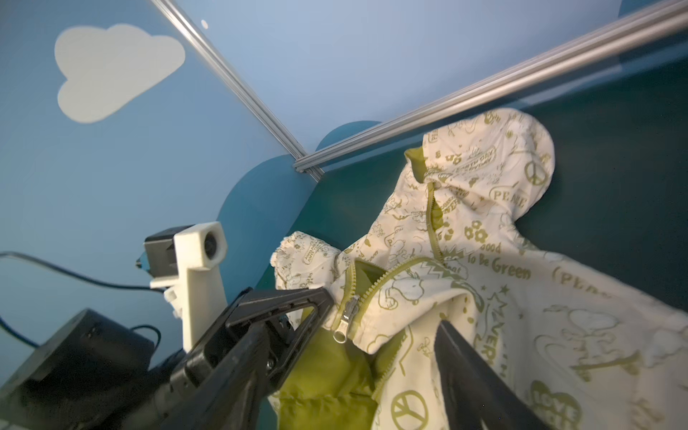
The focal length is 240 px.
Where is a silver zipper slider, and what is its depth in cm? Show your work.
Pixel: (340, 335)
Endpoints: (337, 342), (356, 295)
Size in pixels = √((356 - 337)² + (342 - 295)²) = 51 px
Physical size ≈ 4.2 cm
Distance from the camera = focal length × physical size / size in pixels = 240 × 4.2 / 51 = 19.8 cm
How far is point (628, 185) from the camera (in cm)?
27.3
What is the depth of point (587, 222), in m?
0.28
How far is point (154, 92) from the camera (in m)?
0.63
